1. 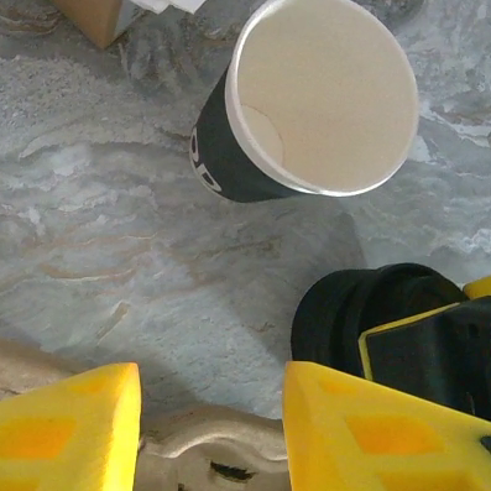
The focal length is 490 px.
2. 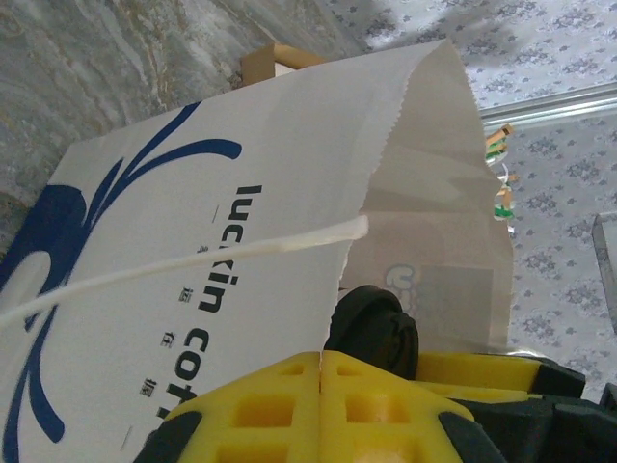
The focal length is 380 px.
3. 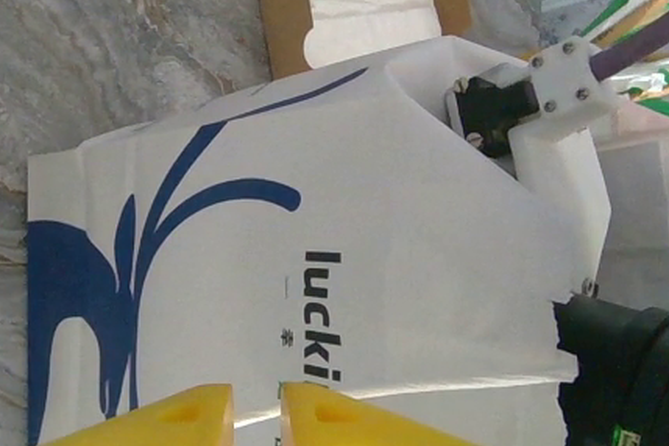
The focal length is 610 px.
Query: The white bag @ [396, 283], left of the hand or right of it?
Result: right
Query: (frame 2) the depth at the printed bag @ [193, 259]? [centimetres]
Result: 13.1
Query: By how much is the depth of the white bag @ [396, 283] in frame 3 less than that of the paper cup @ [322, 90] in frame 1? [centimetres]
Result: 7.7
